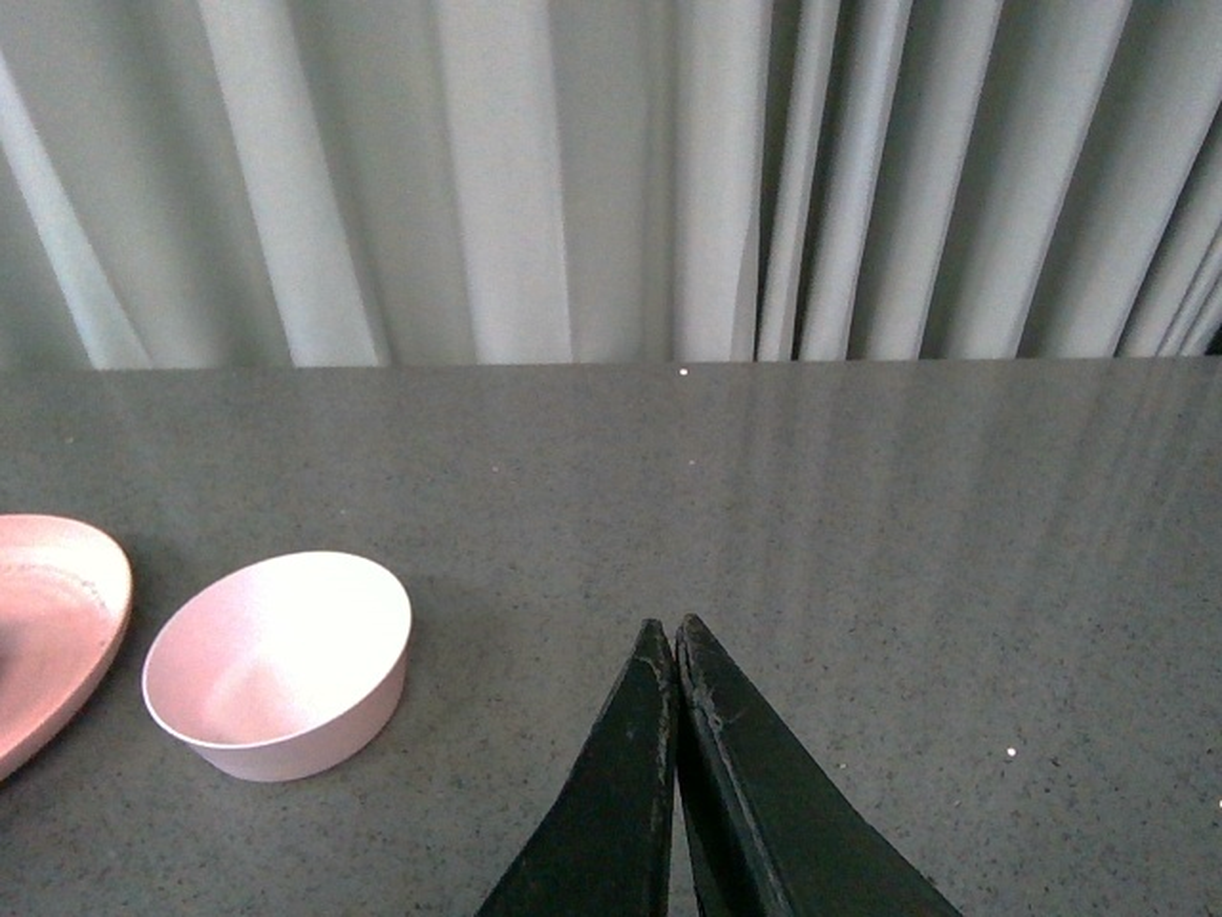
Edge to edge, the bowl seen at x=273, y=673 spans 122 mm.
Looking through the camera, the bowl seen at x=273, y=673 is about 397 mm away.
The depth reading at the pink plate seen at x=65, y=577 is 448 mm.
